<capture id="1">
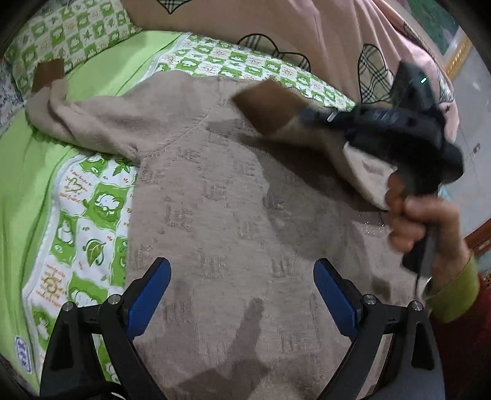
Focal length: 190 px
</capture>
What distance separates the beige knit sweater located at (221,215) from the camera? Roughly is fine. Measured from the camera, the beige knit sweater located at (221,215) is 152 mm away.
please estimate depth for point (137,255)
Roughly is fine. In camera coordinates, point (137,255) has a depth of 117 mm.
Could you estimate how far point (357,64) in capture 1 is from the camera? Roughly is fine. The distance between the camera and point (357,64) in capture 1 comes out to 319 mm.
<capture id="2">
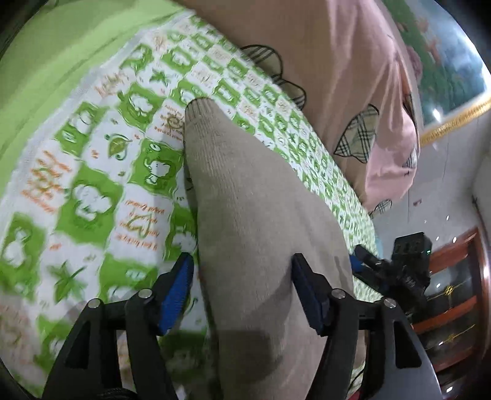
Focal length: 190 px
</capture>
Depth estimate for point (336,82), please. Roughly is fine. In camera coordinates, point (336,82) has a depth of 309 mm.
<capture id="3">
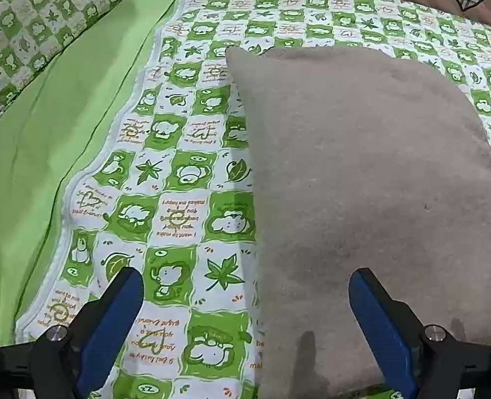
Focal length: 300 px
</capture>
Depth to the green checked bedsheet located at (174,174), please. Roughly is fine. Measured from the camera, the green checked bedsheet located at (174,174) is 256 mm away.
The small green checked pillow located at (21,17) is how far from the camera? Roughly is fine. From where the picture was taken, the small green checked pillow located at (21,17) is about 324 mm away.
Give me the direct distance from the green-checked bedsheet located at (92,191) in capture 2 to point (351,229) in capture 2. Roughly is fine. The distance separating the green-checked bedsheet located at (92,191) in capture 2 and point (351,229) in capture 2 is roughly 585 mm.
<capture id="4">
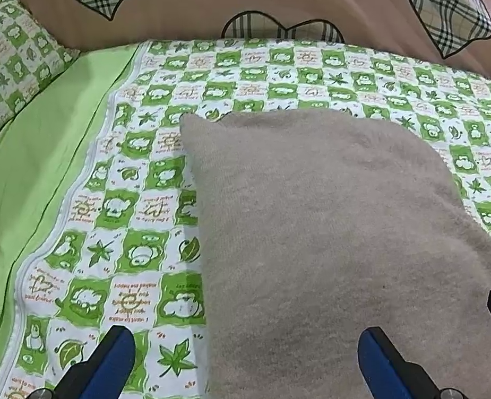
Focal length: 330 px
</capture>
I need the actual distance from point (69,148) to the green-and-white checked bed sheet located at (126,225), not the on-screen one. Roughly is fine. A string stretched from point (69,148) to the green-and-white checked bed sheet located at (126,225) would measure 164 mm.
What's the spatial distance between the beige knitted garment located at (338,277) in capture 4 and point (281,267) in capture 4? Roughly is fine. The straight-line distance between the beige knitted garment located at (338,277) in capture 4 and point (281,267) in capture 4 is 34 mm.
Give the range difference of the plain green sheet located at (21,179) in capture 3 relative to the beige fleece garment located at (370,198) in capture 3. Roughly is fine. Compared with the beige fleece garment located at (370,198) in capture 3, the plain green sheet located at (21,179) in capture 3 is farther from the lens by 86 mm.
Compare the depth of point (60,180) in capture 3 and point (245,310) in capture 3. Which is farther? Of point (60,180) in capture 3 and point (245,310) in capture 3, the one with the larger depth is point (60,180) in capture 3.
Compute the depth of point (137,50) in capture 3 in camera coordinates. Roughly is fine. The distance between the lens and point (137,50) in capture 3 is 368 mm.
